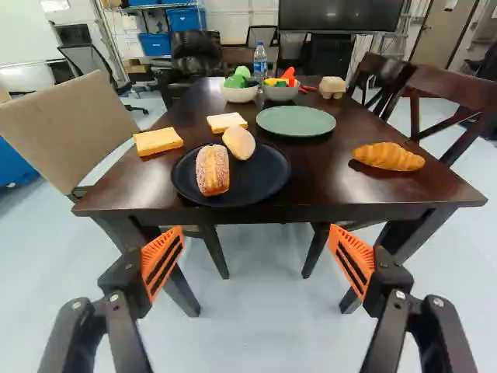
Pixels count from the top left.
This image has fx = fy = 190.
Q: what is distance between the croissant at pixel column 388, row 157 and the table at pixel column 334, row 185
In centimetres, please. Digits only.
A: 14
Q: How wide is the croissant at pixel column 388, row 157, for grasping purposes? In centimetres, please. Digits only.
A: 6
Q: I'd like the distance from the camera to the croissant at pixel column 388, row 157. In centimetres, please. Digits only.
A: 37
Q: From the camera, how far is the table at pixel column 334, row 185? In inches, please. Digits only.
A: 14
